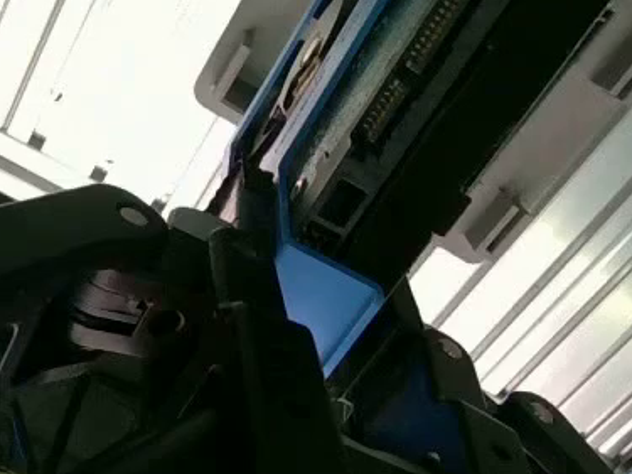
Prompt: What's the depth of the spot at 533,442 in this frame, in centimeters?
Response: 11.4 cm

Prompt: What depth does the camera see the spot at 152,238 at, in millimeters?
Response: 105 mm

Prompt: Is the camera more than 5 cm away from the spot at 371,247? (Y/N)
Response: Y

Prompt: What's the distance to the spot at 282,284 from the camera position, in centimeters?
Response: 12.0 cm

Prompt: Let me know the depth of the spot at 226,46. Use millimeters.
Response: 368 mm

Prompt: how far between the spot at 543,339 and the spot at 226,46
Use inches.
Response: 11.3 in

